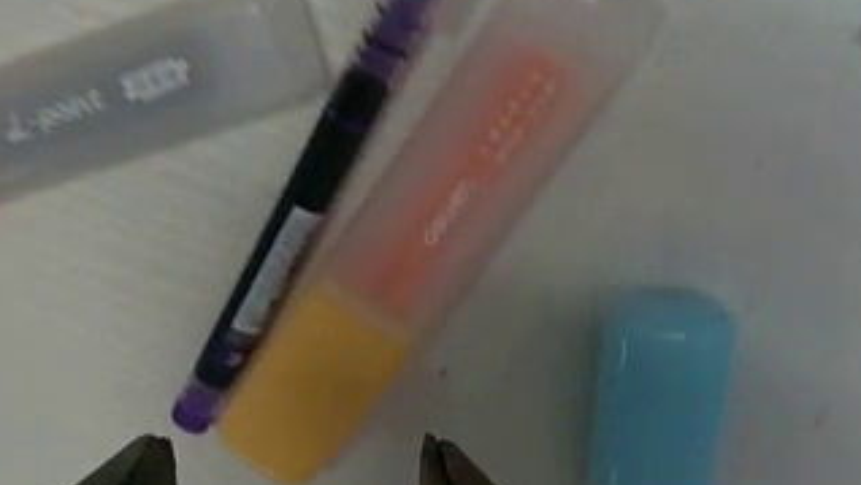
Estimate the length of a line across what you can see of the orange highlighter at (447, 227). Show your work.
Actual size ~ 2.5 cm
Edges: (382, 178), (488, 257)
Size in the image = sqrt((488 - 382)**2 + (257 - 178)**2) = 132 px
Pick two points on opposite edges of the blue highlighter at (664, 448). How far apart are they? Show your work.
Actual size ~ 2.3 cm
Edges: (592, 439), (715, 455)
Size in the image = sqrt((715 - 592)**2 + (455 - 439)**2) = 124 px
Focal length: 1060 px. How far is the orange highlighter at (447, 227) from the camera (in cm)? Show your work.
Depth = focal length * actual size / size in the image = 1060 * 2.5 / 132 = 20.1 cm
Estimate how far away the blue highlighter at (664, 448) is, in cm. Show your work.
Depth = focal length * actual size / size in the image = 1060 * 2.3 / 124 = 19.7 cm
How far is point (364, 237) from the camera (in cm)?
19.9
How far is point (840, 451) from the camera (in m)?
0.213
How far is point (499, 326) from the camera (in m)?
0.214
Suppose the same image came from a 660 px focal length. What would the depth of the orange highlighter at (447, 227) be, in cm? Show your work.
Depth = focal length * actual size / size in the image = 660 * 2.5 / 132 = 12.5 cm
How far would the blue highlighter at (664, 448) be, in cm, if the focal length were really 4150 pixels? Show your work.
Depth = focal length * actual size / size in the image = 4150 * 2.3 / 124 = 77.0 cm
